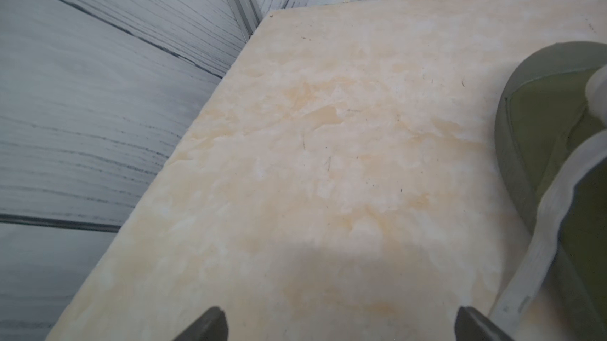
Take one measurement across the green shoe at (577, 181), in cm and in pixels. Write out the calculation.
Actual size ≈ 18.5 cm
Edges: (577, 41), (577, 339)
Size in pixels = 339 − 41 = 298 px
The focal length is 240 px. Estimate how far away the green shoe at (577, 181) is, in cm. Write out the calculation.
Distance = focal length × actual size / size in pixels = 240 × 18.5 / 298 = 14.9 cm
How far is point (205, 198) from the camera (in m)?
0.20
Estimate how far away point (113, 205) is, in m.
0.27
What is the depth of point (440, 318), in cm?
13.0
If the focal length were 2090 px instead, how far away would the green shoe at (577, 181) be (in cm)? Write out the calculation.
Distance = focal length × actual size / size in pixels = 2090 × 18.5 / 298 = 129.7 cm
